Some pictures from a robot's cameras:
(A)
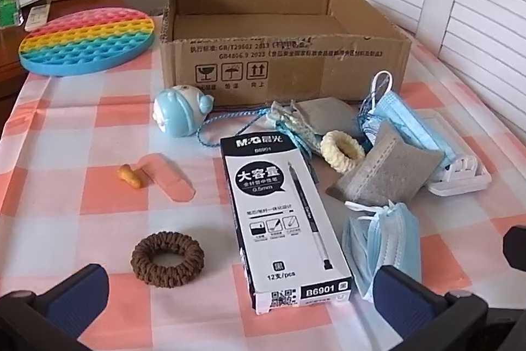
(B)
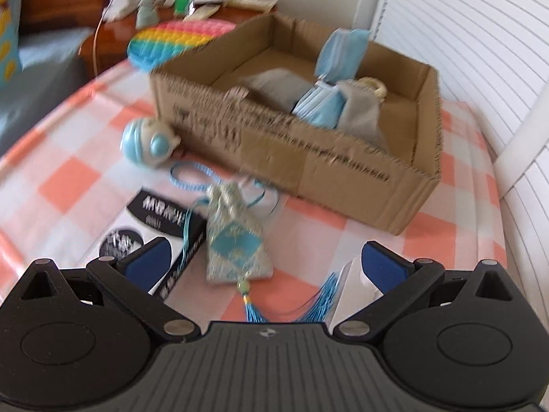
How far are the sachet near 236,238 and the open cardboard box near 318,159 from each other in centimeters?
8.4 centimetres.

